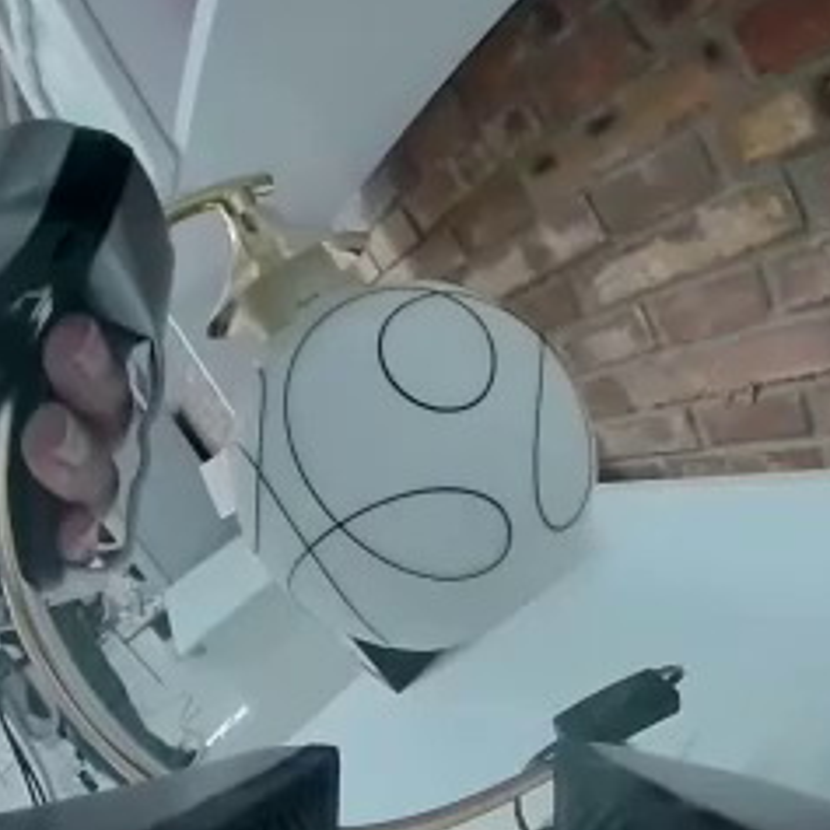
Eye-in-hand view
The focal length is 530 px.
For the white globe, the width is 0.109m.
